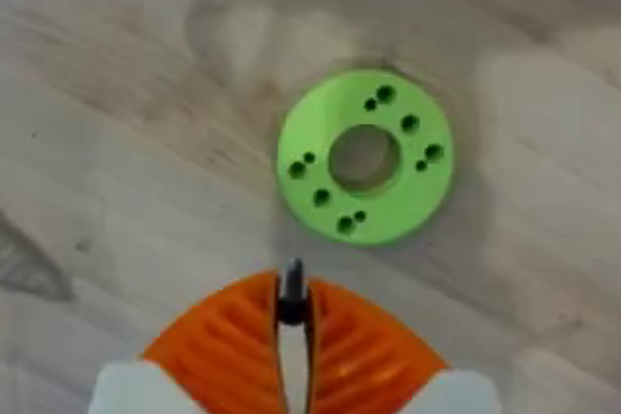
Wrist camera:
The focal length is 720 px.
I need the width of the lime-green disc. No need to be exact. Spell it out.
Nine centimetres
